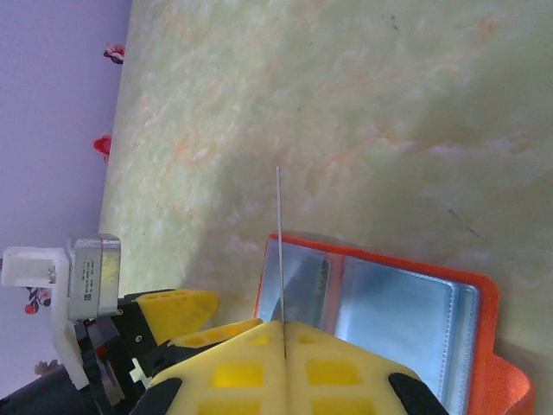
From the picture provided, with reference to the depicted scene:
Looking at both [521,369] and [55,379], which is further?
[55,379]

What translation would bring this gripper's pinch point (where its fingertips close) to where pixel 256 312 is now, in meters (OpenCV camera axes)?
(-0.018, 0.038, 0.148)

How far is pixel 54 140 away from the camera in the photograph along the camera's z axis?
575mm

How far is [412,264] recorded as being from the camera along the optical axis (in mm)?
164

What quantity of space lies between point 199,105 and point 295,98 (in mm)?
144

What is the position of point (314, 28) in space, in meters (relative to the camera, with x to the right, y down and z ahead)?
(0.025, -0.129, 0.240)

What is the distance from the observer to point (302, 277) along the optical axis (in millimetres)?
206

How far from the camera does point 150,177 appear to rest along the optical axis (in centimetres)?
41.7

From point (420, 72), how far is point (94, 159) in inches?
23.91

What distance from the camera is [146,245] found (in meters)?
0.401

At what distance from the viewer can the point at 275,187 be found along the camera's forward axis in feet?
0.817

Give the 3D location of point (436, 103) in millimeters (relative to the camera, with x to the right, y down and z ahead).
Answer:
(80, -53, 169)

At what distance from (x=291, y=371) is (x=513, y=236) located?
0.122 metres

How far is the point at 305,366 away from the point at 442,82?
0.158 meters

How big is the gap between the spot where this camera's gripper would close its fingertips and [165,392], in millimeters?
40

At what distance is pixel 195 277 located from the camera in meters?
0.314

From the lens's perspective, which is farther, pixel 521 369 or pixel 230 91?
pixel 230 91

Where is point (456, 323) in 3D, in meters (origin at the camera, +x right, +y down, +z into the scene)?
(0.073, 0.048, 0.137)

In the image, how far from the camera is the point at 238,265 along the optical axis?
0.883 feet

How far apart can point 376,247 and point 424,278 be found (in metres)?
0.038

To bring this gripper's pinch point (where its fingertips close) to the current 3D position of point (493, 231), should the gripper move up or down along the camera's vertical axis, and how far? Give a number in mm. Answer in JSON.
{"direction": "up", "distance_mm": 26}

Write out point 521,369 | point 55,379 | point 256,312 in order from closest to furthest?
point 521,369
point 55,379
point 256,312

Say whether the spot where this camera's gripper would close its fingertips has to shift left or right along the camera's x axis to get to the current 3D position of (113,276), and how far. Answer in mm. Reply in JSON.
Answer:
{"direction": "left", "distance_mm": 92}

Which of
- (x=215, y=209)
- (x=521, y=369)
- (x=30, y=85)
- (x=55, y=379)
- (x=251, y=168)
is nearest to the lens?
(x=521, y=369)

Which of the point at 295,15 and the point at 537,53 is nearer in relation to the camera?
the point at 537,53

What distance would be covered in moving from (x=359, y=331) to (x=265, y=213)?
0.372 feet

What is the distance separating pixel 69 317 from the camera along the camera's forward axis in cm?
17.4
